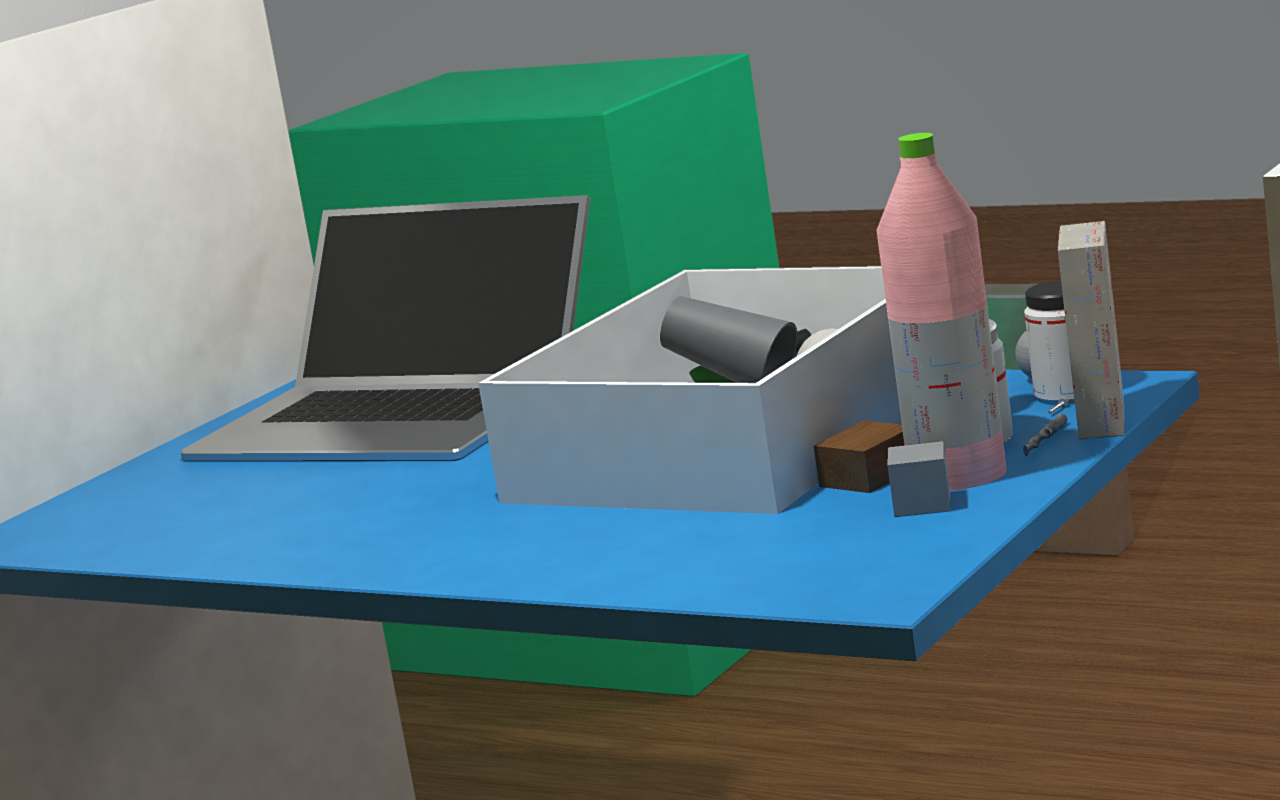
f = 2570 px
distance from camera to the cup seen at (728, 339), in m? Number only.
2.37
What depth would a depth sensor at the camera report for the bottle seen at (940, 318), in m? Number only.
2.23
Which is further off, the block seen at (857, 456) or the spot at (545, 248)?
spot at (545, 248)
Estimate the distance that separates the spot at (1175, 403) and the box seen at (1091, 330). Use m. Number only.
0.18
